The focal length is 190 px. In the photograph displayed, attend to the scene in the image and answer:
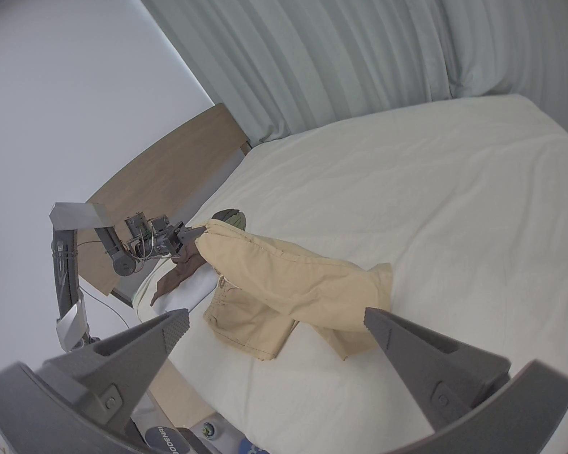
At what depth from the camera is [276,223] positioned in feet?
2.121

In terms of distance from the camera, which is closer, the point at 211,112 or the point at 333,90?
the point at 333,90

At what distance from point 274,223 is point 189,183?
30.74 inches

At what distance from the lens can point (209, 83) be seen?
1153mm

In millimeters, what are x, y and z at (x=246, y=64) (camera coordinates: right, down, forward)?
(-250, -1133, 1020)

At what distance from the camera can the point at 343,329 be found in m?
0.287

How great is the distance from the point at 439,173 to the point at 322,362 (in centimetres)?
57.5

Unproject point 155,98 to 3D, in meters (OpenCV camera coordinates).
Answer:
(-0.868, -0.862, 0.932)

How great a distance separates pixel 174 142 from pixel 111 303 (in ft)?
3.349

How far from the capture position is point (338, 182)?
0.646m

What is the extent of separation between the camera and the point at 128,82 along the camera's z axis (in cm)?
76.2

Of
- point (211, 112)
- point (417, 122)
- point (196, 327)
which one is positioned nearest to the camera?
point (196, 327)

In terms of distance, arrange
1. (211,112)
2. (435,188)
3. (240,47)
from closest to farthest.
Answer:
(435,188) → (240,47) → (211,112)

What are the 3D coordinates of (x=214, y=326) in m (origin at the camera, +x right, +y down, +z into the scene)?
(-0.177, 0.260, 0.435)

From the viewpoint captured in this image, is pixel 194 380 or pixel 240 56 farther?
pixel 240 56

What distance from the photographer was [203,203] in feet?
3.983

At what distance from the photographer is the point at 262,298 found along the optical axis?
365 mm

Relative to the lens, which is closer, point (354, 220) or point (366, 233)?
point (366, 233)

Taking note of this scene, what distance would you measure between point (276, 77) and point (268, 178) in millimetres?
763

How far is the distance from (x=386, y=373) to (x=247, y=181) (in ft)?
3.337

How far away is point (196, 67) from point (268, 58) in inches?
23.40

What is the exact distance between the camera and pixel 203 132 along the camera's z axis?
3.856 ft

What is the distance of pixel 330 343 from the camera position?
0.309m
